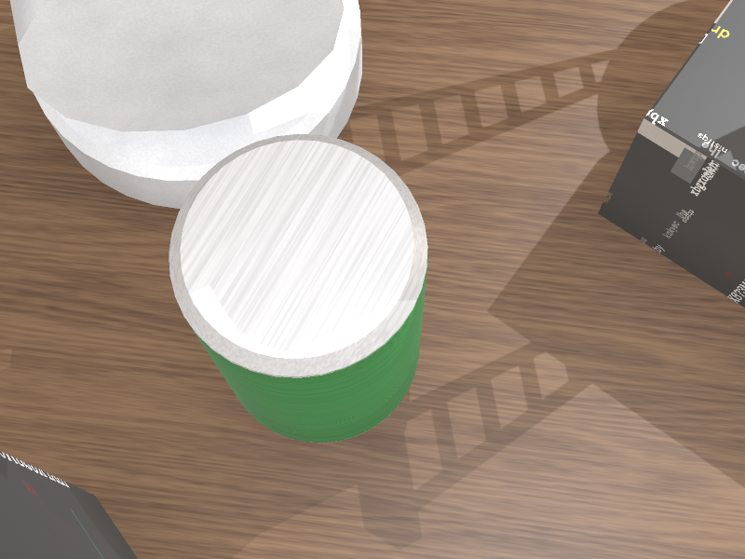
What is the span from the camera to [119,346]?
1.291ft

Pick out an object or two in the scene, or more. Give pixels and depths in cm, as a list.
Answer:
- can (304, 282): 28.4 cm

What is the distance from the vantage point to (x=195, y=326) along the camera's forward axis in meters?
0.284

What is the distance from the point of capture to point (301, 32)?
12.97 inches

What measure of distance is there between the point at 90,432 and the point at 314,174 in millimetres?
153

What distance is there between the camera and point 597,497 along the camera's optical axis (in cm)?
37.1

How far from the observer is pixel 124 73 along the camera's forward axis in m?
0.324

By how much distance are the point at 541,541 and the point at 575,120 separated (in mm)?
170

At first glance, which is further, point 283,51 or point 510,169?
point 510,169

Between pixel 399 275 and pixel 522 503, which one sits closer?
pixel 399 275

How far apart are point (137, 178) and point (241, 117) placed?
4.5cm

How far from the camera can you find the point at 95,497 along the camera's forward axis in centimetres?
37.2

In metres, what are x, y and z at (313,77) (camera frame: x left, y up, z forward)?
(0.023, 0.077, 0.391)

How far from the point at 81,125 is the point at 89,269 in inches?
2.26

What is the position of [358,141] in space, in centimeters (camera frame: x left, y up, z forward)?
(0.6, 5.7, 42.0)

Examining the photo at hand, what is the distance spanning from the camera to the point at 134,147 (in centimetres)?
38.2

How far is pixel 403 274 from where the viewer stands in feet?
0.933
